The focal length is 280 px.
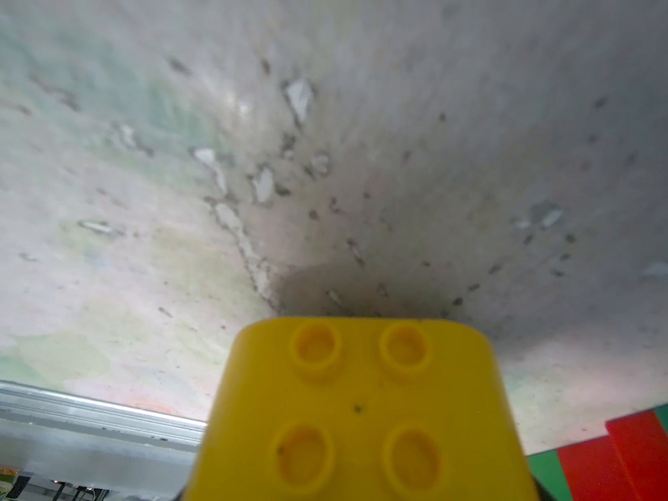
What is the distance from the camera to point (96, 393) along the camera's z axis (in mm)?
151

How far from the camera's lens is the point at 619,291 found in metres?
0.059

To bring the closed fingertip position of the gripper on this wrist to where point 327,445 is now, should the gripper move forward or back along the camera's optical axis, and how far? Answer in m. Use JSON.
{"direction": "back", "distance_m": 0.045}

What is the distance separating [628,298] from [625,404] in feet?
0.224

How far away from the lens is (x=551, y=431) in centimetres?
12.2

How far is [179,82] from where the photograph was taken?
0.141 feet

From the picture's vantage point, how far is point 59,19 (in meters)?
0.040

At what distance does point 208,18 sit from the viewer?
38 millimetres

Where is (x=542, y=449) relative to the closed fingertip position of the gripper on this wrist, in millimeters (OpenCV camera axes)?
(105, 45, 47)

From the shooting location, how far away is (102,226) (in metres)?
0.066

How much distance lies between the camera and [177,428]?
0.593 ft

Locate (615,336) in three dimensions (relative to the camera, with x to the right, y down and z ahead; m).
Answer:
(0.075, 0.021, 0.070)

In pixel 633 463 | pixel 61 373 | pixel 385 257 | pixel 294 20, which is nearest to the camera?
pixel 294 20

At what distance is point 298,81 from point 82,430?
0.891ft

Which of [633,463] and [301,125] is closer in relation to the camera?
[301,125]

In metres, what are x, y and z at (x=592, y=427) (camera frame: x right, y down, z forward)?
(0.113, 0.072, 0.114)

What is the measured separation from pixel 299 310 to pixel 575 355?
0.082 m

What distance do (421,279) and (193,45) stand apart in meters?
0.056

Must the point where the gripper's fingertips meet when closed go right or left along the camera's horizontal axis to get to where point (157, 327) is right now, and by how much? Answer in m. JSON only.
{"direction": "left", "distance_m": 0.063}

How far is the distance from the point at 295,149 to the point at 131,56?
0.024m

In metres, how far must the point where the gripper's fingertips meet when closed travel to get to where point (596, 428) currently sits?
0.112

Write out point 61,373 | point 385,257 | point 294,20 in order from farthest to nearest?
point 61,373
point 385,257
point 294,20

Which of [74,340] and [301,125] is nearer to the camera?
[301,125]

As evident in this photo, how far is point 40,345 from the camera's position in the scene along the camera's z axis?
115mm

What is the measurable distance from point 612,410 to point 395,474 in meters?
0.115

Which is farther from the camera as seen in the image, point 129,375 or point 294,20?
point 129,375

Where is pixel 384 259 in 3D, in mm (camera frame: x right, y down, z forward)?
(11, 2, 62)
